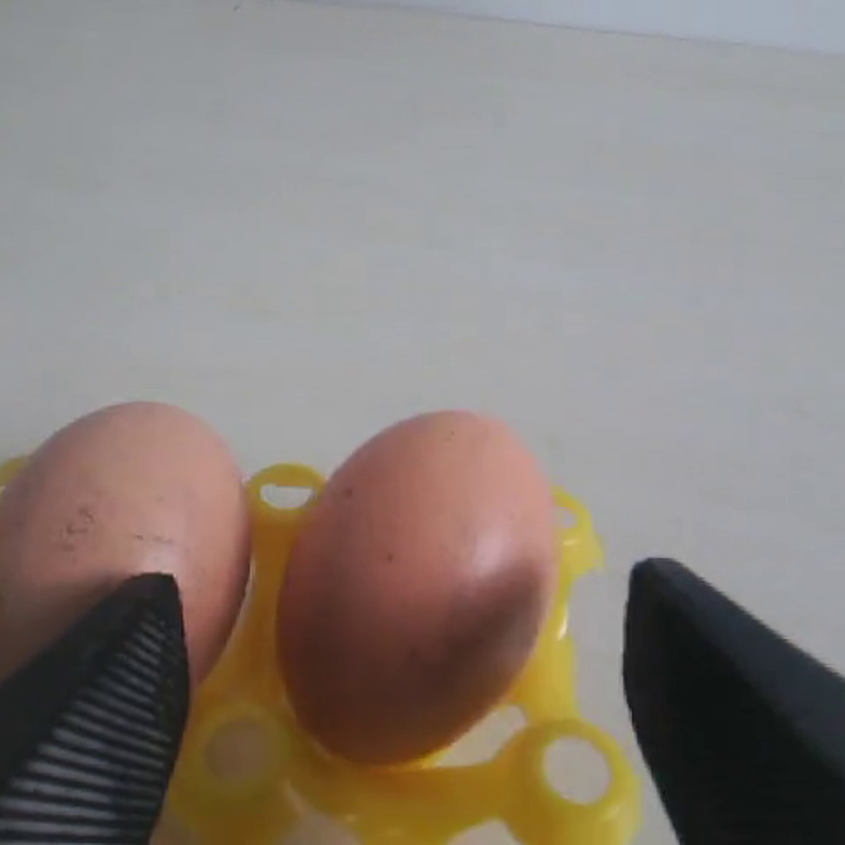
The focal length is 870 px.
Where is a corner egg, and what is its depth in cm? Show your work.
Pixel: (421, 565)
Edge pixels: (363, 762), (473, 415)
Span in the image = sqrt((473 - 363)^2 + (762 - 415)^2) = 364 px
True span ≈ 5.4 cm
Depth = focal length * true span / span in the image = 870 * 5.4 / 364 = 12.9 cm
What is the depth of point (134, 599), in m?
0.104
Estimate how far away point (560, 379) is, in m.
0.240
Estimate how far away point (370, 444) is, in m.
0.139
